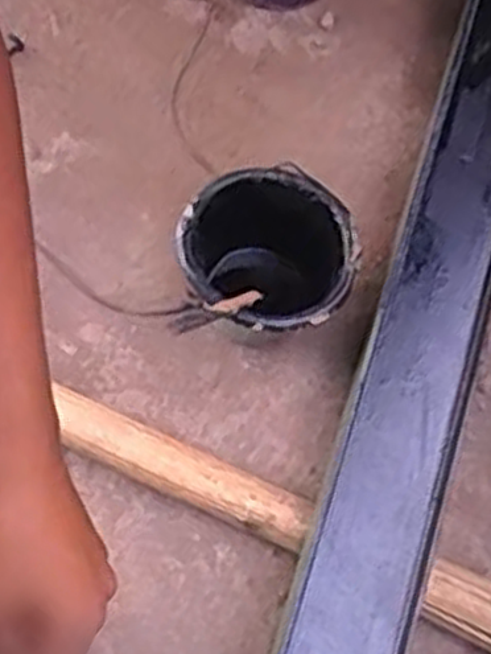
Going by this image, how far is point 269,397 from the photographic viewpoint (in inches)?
55.63

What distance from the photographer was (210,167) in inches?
61.45

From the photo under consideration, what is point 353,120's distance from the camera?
163.8 cm

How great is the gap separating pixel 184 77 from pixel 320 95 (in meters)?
0.23

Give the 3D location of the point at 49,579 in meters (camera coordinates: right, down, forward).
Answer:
(-0.101, 0.130, 0.483)

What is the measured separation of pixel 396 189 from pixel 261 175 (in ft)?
0.95

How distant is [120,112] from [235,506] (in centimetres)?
71.2

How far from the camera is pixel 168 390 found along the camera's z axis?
4.597 ft

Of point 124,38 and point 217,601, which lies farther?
point 124,38

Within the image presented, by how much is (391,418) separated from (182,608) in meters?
0.38

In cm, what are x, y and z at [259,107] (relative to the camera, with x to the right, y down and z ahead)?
(1.9, -35.5, 162.0)

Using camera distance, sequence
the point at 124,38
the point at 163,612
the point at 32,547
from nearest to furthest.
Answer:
the point at 32,547 < the point at 163,612 < the point at 124,38

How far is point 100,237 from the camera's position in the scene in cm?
149.8

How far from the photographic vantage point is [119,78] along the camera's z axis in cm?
165.0

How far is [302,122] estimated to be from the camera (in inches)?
63.50

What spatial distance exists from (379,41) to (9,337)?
55.29 inches

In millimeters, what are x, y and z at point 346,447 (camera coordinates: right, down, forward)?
(130, 158, 1263)

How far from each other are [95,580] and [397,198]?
115.5 centimetres

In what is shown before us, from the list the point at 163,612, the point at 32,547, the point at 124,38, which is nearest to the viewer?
the point at 32,547

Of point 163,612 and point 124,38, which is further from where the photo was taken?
point 124,38

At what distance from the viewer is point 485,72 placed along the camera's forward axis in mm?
1546

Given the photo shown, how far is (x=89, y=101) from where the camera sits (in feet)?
5.32
